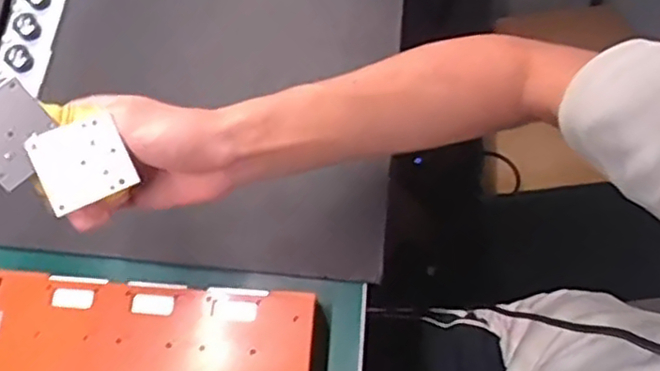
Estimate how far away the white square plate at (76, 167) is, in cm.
37.0
